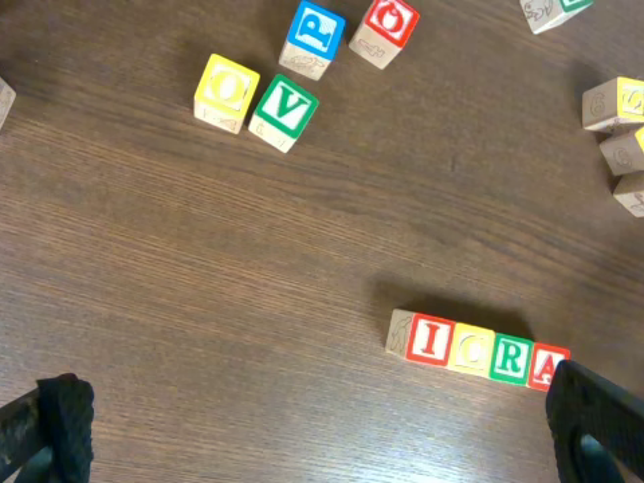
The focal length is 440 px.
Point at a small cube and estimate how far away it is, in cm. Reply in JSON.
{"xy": [310, 48], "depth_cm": 26.3}
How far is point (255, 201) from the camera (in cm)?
28.0
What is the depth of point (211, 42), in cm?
28.0
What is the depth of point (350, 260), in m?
0.294
